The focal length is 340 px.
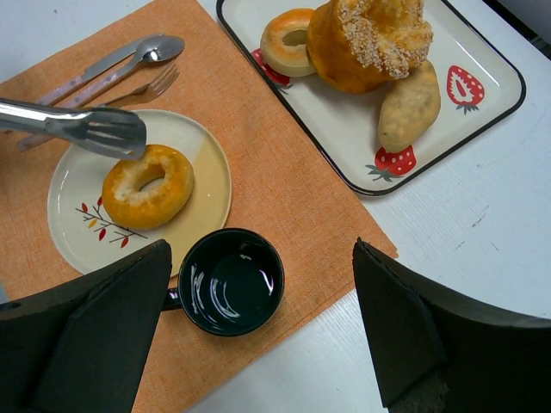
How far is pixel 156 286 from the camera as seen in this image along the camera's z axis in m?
0.131

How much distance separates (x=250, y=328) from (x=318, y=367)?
118mm

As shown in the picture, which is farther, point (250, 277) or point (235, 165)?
point (235, 165)

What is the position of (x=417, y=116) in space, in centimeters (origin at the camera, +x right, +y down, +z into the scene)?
(15.6, -10.4, 36.7)

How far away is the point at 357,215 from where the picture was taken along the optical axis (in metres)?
0.355

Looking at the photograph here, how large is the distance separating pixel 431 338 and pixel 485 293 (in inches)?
13.50

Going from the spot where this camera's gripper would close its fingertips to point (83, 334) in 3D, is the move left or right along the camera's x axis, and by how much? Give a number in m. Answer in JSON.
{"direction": "left", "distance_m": 0.041}

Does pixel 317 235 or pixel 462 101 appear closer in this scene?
pixel 317 235

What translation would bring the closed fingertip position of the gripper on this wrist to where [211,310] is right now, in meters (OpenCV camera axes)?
(-0.057, 0.081, 0.183)

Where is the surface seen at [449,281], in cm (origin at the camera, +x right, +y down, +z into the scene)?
(18.8, 7.6, 36.1)

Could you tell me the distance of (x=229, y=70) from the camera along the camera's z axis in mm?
424

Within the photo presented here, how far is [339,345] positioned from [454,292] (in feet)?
0.916

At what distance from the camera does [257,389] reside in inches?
13.16

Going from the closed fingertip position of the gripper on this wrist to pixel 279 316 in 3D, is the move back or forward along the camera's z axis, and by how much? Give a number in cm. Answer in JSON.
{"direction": "forward", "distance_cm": 19.2}

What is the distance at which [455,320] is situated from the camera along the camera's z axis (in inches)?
2.66

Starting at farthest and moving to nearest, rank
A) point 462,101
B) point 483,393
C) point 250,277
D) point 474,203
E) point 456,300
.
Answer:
point 462,101 → point 474,203 → point 250,277 → point 456,300 → point 483,393

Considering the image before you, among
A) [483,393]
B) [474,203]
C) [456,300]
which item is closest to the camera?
[483,393]

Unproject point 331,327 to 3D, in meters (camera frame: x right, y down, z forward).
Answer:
(0.058, 0.120, 0.350)

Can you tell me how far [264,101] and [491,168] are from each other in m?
0.280

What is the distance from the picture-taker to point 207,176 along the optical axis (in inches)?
15.14

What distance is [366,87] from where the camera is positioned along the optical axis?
1.302 feet

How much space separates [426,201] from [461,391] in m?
0.349

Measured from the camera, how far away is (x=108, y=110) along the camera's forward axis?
31.6 cm

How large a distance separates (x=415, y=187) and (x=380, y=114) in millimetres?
93

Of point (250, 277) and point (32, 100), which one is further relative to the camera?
point (32, 100)

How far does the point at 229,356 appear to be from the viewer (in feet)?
1.097

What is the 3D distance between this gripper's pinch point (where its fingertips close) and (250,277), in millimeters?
206
